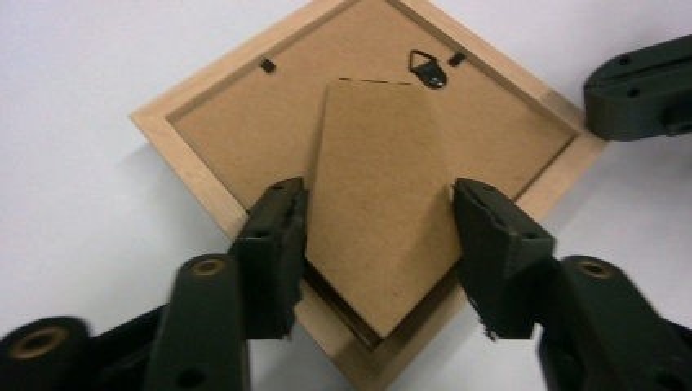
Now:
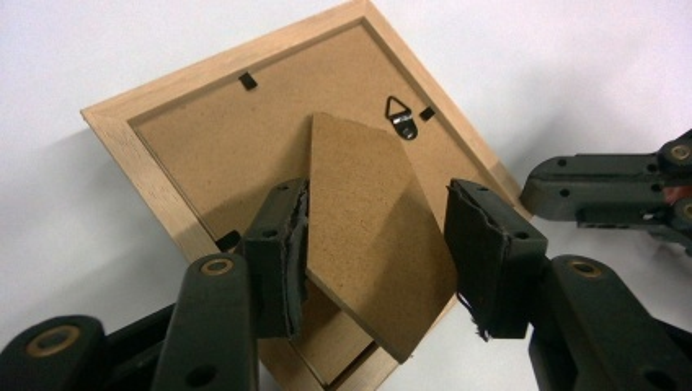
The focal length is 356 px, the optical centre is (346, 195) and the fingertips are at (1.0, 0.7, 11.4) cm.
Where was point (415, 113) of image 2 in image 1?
[442, 61]
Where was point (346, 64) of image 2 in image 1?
[362, 30]
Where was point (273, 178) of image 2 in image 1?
[297, 146]
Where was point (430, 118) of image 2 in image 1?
[460, 62]
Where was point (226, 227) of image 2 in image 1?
[255, 195]
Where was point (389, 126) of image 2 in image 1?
[414, 78]
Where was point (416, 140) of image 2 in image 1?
[447, 87]
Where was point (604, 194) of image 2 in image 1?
[687, 79]
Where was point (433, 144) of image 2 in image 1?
[467, 87]
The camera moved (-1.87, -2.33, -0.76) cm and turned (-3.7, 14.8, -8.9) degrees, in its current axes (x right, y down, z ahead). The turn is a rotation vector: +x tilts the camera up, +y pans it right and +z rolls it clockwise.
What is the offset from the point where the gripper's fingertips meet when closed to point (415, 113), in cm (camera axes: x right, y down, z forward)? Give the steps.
Same point in image 1: (442, 61)
Lens distortion: small
Without the rotation = (442, 61) rotated by (3.7, -14.8, 8.9) degrees = (370, 50)
Shift in y = 50 - 113 = -63 px
Pixels from centre = 50 - 195 = -145 px
Depth = (focal length * move down - pixels from centre * move ahead) / shift = (356 * (-2.33) - (-145) * (-0.76)) / (-63) = (-829.48 - 110.2) / (-63) = -939.68 / (-63) = 14.9 cm
Right of the camera = (x - centre x) * depth / focal length = (415 - 346) * 14.9 / 356 = 2.9 cm
Down from the camera = (y - centre y) * depth / focal length = (113 - 195) * 14.9 / 356 = -3.4 cm
Offset = (right, down, depth) - fingertips = (2.9, -3.4, 14.9) - (1.0, 0.7, 11.4) = (1.9, -4.1, 3.5) cm
If I closed now, would that point be between the fingertips? no
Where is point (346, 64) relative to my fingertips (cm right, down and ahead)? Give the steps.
Same point in image 1: (362, 30)
Lens distortion: small
Without the rotation = (362, 30) rotated by (3.7, -14.8, 8.9) degrees = (297, -4)
Shift in y = -4 - 64 = -68 px
Pixels from centre = -4 - 195 = -199 px
Depth = (focal length * move down - pixels from centre * move ahead) / shift = (356 * (-2.33) - (-199) * (-0.76)) / (-68) = (-829.48 - 151.24) / (-68) = -980.72 / (-68) = 14.4 cm
Right of the camera = (x - centre x) * depth / focal length = (346 - 346) * 14.4 / 356 = 0.0 cm
Down from the camera = (y - centre y) * depth / focal length = (64 - 195) * 14.4 / 356 = -5.3 cm
Offset = (right, down, depth) - fingertips = (0.0, -5.3, 14.4) - (1.0, 0.7, 11.4) = (-1.0, -6.0, 3.0) cm
If I closed now, would that point be between the fingertips? no
